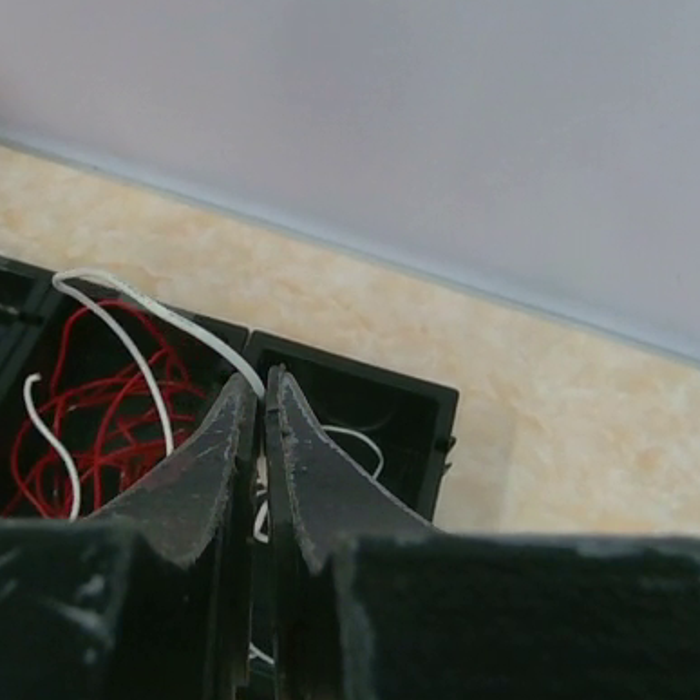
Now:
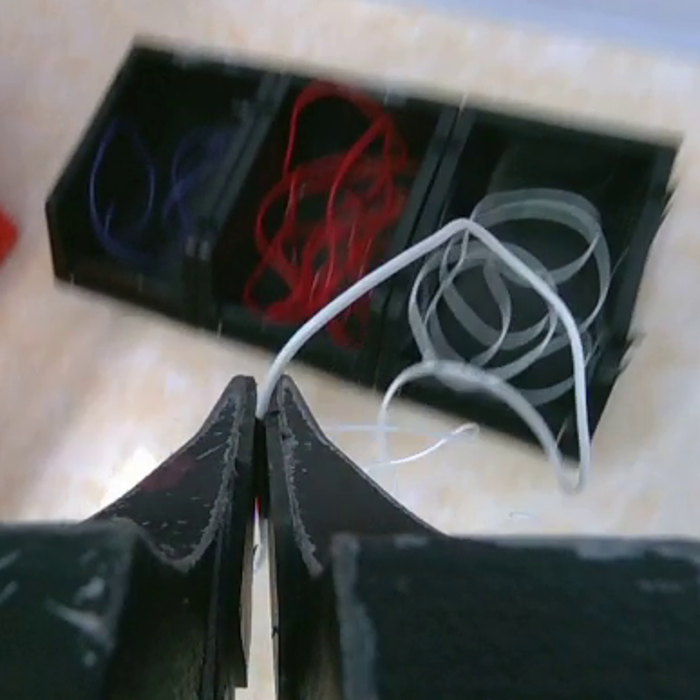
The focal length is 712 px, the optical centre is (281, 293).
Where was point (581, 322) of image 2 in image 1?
hidden
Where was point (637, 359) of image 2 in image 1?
hidden
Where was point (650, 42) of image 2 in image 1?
[428, 271]
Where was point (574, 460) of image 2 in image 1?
out of view
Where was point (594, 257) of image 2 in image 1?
hidden
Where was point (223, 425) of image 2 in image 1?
on the gripper
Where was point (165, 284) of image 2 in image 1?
out of view
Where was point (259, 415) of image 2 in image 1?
on the gripper
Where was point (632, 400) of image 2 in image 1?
hidden
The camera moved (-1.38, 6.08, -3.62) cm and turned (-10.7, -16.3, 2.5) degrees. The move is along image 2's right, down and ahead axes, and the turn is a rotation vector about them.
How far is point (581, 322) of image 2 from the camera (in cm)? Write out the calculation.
In image 1: hidden, so can't triangulate
Depth ≈ 42.9 cm
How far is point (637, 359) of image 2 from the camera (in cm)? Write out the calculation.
In image 1: hidden, so can't triangulate
Depth ≈ 42.3 cm
